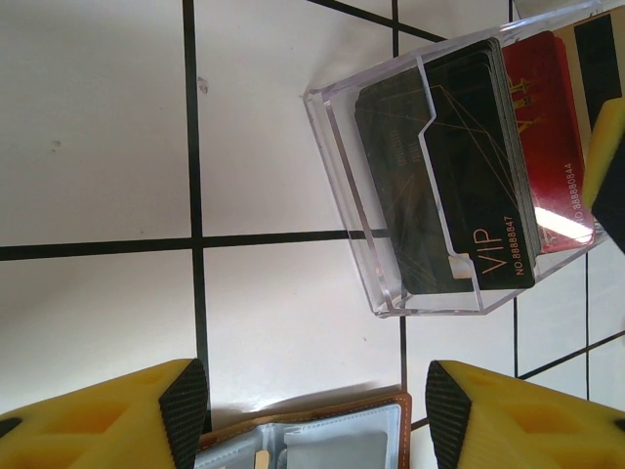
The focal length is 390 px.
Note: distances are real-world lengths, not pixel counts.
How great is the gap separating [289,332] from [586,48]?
16.4cm

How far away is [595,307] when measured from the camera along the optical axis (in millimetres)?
306

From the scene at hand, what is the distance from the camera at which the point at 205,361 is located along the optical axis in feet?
0.456

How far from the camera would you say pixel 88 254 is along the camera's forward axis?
119 mm

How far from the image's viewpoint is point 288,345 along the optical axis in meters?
0.157

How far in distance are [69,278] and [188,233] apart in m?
0.039

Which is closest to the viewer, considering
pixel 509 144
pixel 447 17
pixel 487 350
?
pixel 509 144

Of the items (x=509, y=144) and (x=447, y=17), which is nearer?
(x=509, y=144)

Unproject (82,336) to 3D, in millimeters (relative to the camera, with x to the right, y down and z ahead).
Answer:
(-70, 31, 118)

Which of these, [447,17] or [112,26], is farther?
[447,17]

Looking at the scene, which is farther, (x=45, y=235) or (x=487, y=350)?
(x=487, y=350)

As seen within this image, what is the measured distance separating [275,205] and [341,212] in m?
0.032

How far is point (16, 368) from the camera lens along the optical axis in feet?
0.360

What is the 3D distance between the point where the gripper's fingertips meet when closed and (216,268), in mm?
63

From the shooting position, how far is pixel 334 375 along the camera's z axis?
6.68 inches

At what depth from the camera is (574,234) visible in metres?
0.160

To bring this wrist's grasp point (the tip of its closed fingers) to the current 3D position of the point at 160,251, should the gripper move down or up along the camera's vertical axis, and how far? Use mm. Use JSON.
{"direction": "up", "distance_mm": 29}

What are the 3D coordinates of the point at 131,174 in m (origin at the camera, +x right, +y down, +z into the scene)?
(-0.058, -0.020, 0.125)

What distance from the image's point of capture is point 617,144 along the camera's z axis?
4.16 inches

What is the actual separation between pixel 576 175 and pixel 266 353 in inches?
5.62

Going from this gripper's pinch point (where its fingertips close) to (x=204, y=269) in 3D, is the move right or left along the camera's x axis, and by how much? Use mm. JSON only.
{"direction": "left", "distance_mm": 39}

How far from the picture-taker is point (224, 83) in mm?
141

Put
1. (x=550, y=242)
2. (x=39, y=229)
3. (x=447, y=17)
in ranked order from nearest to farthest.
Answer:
(x=39, y=229), (x=550, y=242), (x=447, y=17)

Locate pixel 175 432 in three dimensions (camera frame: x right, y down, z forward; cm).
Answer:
(-2.7, 3.9, 7.6)

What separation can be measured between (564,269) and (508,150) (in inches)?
7.44

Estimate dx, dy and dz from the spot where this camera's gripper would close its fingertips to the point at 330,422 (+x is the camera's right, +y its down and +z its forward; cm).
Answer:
(0.7, 4.2, 6.3)

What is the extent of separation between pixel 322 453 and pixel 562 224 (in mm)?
137
